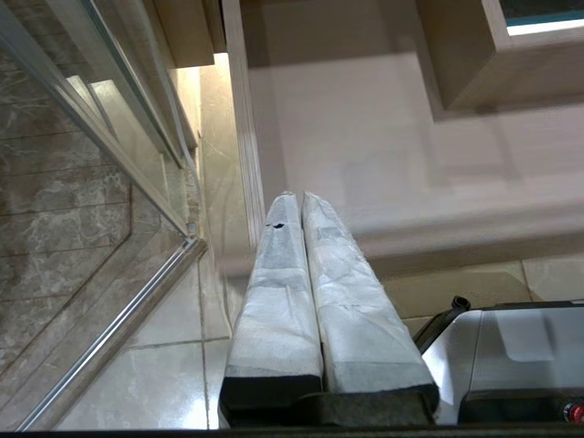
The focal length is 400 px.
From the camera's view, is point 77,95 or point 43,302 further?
point 43,302

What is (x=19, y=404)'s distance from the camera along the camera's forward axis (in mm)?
553

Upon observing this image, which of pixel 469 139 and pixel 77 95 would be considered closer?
pixel 77 95

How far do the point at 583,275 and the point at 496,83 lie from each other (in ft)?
1.577

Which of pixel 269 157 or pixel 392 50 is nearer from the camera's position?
pixel 269 157

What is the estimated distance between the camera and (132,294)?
0.600 meters

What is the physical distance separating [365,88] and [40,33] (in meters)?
0.355

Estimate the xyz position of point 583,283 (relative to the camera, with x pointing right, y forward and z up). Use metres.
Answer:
(0.504, 0.726, -0.114)

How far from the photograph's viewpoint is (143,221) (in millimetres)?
656

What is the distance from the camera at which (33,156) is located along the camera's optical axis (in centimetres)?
67.4

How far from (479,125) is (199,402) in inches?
21.26

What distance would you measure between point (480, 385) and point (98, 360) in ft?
1.682

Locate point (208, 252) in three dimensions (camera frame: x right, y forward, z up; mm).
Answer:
(-146, 674, -59)

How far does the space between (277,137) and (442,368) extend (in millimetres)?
318

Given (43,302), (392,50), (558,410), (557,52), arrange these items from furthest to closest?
(43,302)
(392,50)
(558,410)
(557,52)

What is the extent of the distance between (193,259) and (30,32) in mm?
460

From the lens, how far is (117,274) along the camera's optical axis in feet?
2.016

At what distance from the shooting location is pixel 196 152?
0.688 m

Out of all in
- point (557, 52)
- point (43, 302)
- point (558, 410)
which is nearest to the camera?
point (557, 52)

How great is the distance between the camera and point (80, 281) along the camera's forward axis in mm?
608

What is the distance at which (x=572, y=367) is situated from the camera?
1.478ft

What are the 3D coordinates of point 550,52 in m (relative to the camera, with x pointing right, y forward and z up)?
(0.240, 0.391, 0.155)

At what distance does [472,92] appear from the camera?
0.448 metres
